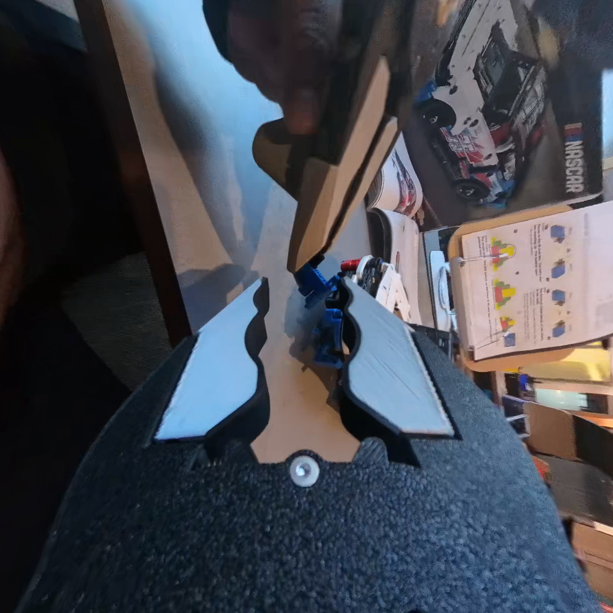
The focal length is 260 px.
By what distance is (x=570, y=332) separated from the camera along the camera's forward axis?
55.8 cm

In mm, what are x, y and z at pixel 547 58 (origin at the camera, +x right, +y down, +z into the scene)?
(345, -356, 369)

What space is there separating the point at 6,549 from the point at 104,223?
23.0 cm

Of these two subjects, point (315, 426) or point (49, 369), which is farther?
point (315, 426)

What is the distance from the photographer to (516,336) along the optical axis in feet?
1.875

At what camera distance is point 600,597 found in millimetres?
4862

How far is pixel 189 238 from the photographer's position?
0.159 metres

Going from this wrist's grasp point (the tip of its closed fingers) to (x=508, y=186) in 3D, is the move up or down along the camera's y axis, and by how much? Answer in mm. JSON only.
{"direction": "up", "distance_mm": 182}

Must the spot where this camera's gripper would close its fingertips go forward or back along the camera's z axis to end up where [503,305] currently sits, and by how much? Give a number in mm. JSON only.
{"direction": "forward", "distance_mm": 406}

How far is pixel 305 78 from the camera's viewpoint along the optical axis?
0.362 ft

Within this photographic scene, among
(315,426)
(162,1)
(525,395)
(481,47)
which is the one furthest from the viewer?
(525,395)

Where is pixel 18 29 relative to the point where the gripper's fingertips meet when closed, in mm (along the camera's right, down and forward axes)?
(-203, -181, 29)

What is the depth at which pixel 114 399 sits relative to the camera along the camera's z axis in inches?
8.21

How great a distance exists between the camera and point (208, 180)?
0.173 meters

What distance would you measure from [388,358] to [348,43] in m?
0.111

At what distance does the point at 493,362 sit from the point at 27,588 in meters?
0.738

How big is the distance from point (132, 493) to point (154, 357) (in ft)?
2.680

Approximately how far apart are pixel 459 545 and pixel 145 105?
0.712ft

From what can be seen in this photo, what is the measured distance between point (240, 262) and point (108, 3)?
0.147 meters

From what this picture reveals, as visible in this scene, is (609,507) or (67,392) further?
(609,507)

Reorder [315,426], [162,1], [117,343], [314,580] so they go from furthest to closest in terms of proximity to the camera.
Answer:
[117,343], [315,426], [162,1], [314,580]

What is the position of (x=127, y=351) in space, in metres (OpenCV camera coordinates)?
(-0.486, 0.122, 0.700)

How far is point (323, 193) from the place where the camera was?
12.1 centimetres

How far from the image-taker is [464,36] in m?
0.419

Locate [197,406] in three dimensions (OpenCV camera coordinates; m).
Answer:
(-0.029, 0.027, 0.068)

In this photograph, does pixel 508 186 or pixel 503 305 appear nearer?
pixel 508 186

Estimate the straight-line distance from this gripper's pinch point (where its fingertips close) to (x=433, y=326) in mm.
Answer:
567
